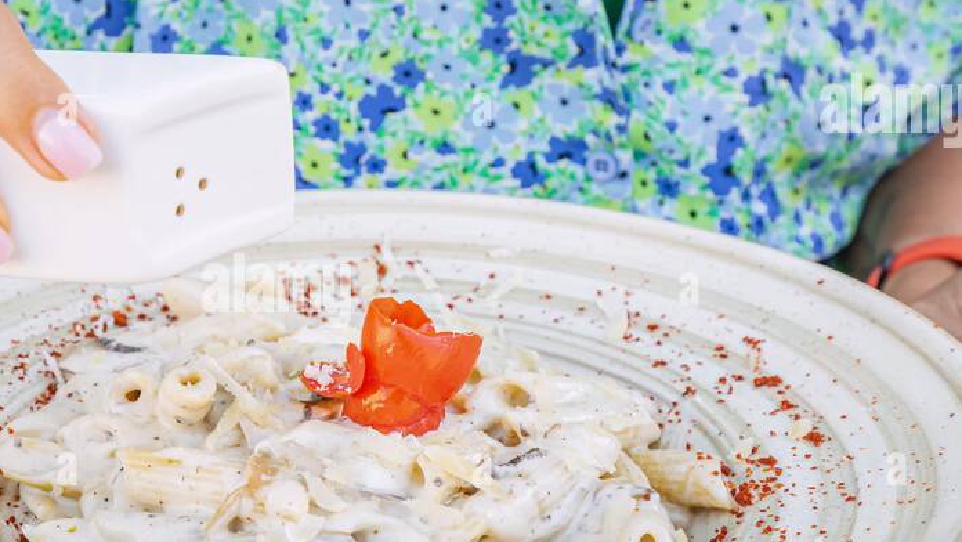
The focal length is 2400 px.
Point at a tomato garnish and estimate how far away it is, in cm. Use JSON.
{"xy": [397, 369], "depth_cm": 53.3}
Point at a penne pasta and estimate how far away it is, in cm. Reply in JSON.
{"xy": [336, 502], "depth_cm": 50.6}
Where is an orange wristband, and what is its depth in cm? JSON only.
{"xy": [928, 252], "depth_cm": 73.1}
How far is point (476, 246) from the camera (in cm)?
62.9
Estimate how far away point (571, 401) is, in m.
0.549
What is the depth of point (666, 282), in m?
0.605
